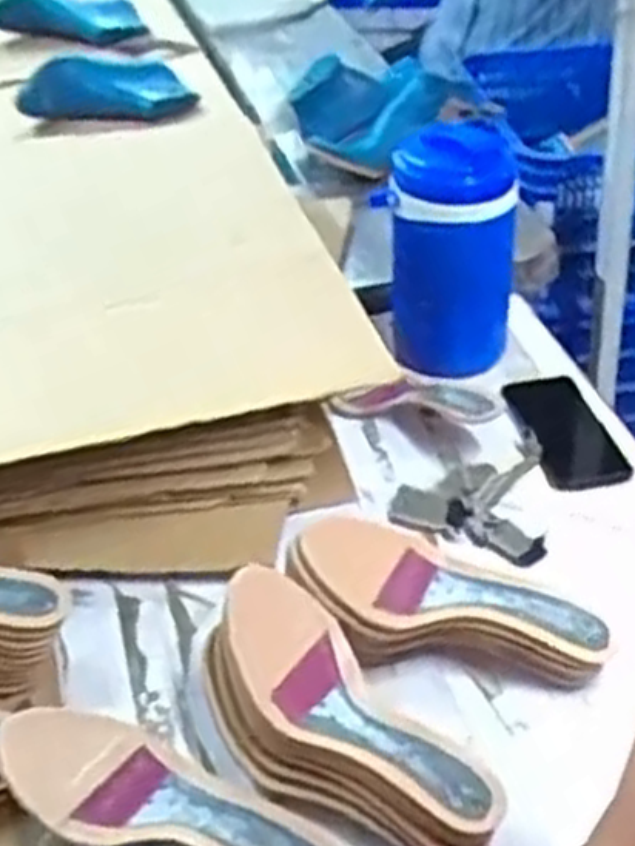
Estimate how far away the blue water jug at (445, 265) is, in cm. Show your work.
Endpoints: (454, 122), (454, 379)
Actual span ≈ 26.1 cm
Apparent span = 379 - 122 = 257 px
Focal length ≈ 1170 px
Depth = focal length × actual span / apparent span = 1170 × 26.1 / 257 = 118.8 cm
